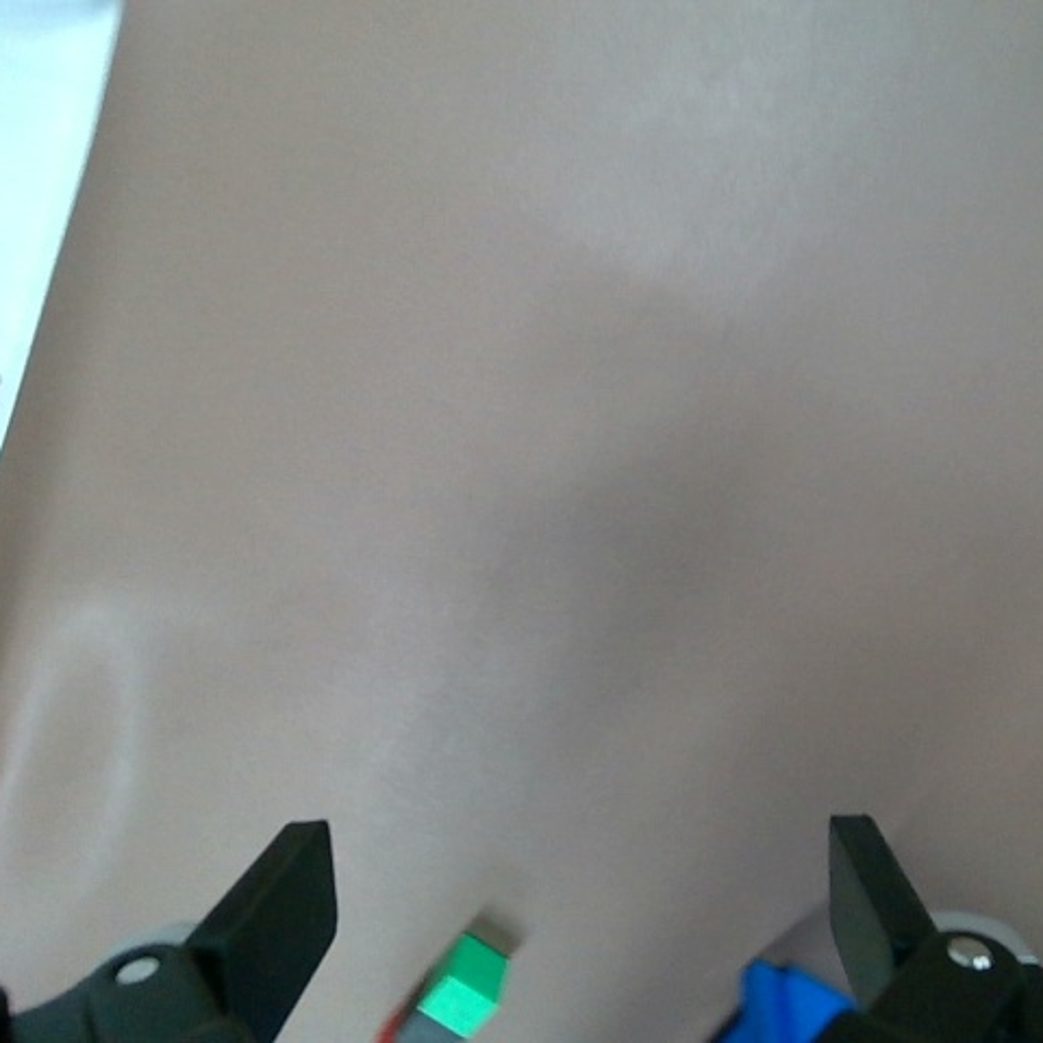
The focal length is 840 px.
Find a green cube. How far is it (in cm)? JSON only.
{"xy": [461, 998], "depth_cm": 51.0}
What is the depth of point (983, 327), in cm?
40.7
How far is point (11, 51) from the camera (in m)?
0.385
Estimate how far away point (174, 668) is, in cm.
48.1
